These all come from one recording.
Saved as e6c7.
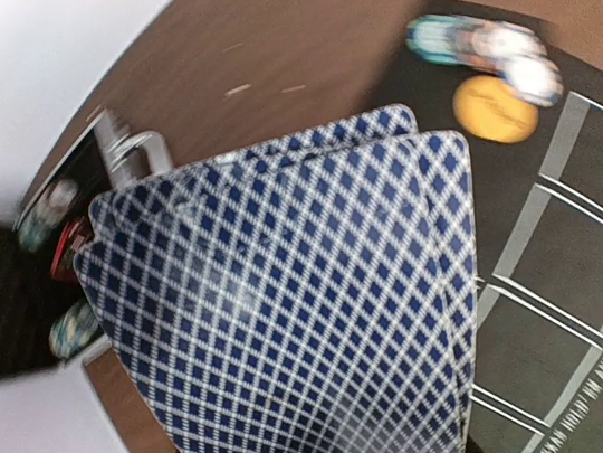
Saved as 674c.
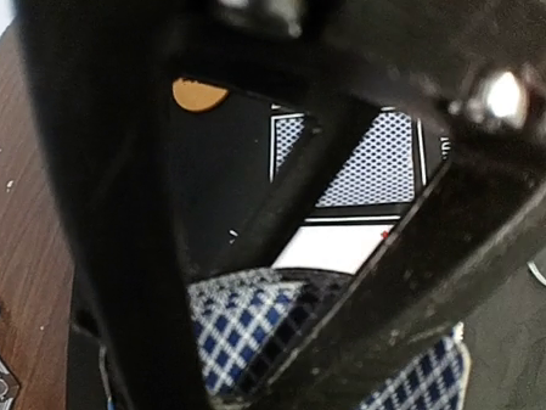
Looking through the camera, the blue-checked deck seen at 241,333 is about 6 cm away.
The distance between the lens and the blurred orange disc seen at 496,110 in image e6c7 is 23 cm.
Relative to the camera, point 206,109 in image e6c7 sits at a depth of 33 cm.
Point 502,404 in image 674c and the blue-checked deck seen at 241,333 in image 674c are 21 cm apart.
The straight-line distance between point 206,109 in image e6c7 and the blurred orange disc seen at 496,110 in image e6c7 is 25 cm.
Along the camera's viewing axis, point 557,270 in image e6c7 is 21 cm out.
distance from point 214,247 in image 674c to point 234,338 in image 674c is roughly 20 cm
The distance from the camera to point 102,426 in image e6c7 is 39 cm.
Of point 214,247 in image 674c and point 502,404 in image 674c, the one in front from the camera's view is point 502,404 in image 674c.
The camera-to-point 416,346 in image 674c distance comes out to 5 cm.
